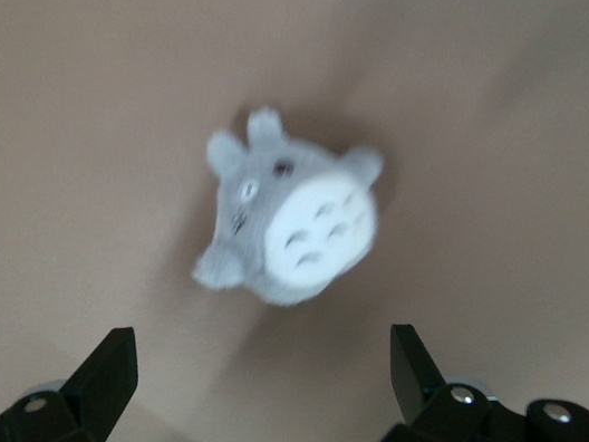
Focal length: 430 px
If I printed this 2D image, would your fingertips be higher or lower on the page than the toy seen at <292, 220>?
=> lower
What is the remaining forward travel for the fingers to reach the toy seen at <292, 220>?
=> 4.1cm
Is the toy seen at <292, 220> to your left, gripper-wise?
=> no
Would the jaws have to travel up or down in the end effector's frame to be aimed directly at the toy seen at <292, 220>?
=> up
